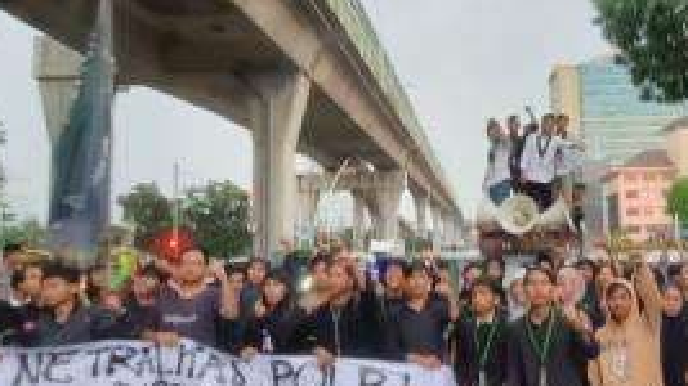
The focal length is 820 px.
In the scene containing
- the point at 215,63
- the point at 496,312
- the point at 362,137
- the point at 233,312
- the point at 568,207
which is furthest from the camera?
the point at 362,137

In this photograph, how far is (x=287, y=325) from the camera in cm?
593

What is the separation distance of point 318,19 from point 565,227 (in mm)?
17153

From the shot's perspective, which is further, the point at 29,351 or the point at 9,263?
the point at 9,263

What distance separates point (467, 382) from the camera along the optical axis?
17.7 feet

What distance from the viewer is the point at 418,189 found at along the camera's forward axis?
7458 centimetres

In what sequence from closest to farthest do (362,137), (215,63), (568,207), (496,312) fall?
(496,312)
(568,207)
(215,63)
(362,137)

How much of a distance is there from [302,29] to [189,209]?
52.3 m

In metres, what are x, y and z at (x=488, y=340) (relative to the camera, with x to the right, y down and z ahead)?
(0.93, 0.95, 5.19)

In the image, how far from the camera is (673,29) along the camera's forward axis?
58.2 feet

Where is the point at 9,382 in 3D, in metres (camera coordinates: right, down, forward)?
(-2.14, 1.23, 5.79)

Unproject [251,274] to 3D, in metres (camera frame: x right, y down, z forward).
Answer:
(-0.93, 0.85, 8.92)

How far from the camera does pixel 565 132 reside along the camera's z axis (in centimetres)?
863

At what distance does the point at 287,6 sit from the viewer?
22.4 meters

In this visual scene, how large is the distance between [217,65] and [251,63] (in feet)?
3.41

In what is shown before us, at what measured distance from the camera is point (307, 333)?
19.1ft

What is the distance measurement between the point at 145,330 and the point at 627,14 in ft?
50.8

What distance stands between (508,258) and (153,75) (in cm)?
2031

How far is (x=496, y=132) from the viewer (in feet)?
28.2

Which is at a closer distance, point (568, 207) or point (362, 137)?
point (568, 207)

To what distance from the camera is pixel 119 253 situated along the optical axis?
1148 inches

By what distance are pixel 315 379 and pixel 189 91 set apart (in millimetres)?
24690
